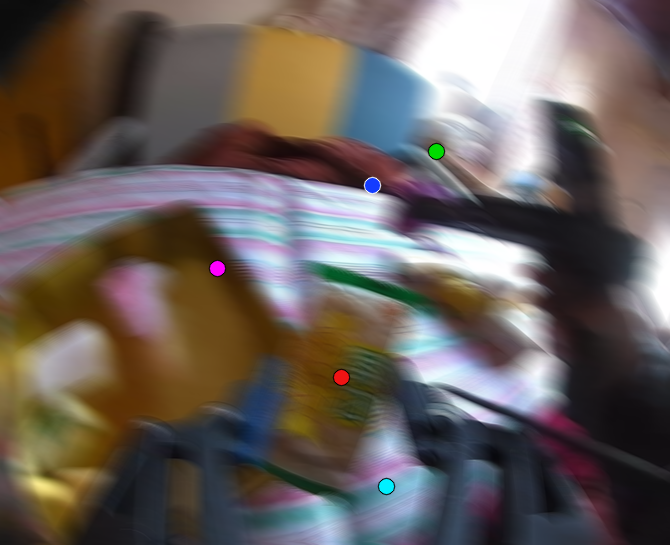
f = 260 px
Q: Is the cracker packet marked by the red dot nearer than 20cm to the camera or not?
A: yes
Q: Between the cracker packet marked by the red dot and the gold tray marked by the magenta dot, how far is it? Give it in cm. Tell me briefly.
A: 21.5cm or so.
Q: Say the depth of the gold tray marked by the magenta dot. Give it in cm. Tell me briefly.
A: The gold tray marked by the magenta dot sits about 26.0cm away.
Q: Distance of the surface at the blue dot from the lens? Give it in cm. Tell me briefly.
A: I'd say 55.2cm.
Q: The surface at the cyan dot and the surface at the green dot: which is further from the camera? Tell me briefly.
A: Farther: the surface at the green dot
